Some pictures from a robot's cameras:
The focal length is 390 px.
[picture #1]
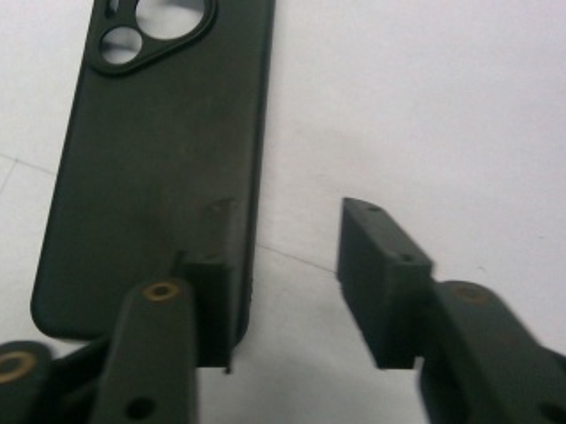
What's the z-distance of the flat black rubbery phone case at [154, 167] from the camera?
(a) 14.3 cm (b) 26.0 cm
(a) 14.3 cm
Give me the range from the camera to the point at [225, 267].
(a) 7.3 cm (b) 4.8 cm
(a) 7.3 cm
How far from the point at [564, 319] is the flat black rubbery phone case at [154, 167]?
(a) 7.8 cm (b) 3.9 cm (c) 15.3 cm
(c) 15.3 cm
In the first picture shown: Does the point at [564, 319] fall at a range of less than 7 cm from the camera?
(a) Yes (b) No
(b) No
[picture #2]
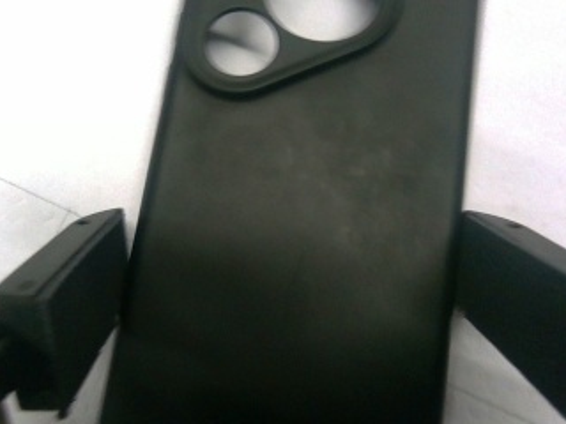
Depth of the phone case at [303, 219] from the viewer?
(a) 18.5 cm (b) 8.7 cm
(b) 8.7 cm
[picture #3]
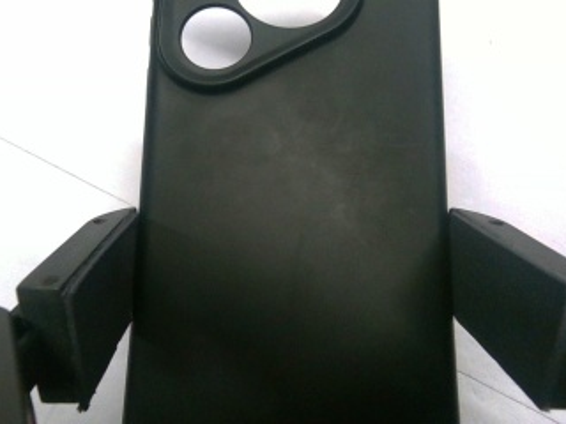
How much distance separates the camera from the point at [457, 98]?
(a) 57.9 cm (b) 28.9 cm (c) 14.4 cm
(c) 14.4 cm
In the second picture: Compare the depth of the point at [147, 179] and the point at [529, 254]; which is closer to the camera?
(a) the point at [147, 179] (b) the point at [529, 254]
(b) the point at [529, 254]
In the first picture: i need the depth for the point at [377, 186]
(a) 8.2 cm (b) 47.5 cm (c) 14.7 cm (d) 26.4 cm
(c) 14.7 cm
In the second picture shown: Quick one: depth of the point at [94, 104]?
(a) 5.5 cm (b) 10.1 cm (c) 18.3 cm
(b) 10.1 cm
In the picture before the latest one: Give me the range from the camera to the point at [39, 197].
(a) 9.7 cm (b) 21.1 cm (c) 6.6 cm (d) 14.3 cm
(a) 9.7 cm
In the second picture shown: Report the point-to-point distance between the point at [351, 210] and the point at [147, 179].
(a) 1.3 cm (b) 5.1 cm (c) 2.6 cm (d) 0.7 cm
(b) 5.1 cm
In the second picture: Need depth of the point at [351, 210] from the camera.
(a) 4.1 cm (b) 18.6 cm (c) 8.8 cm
(c) 8.8 cm
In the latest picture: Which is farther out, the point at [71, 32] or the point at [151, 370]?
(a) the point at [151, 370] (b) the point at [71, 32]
(b) the point at [71, 32]
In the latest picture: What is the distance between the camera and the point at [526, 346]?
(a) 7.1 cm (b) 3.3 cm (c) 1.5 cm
(a) 7.1 cm
